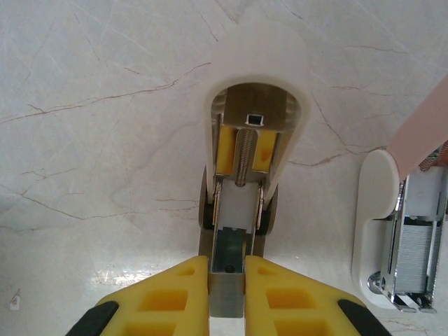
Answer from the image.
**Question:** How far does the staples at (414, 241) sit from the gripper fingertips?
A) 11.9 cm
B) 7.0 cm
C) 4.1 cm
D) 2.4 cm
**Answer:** B) 7.0 cm

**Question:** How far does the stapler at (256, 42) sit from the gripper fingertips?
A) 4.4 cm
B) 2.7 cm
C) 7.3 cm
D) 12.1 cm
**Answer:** C) 7.3 cm

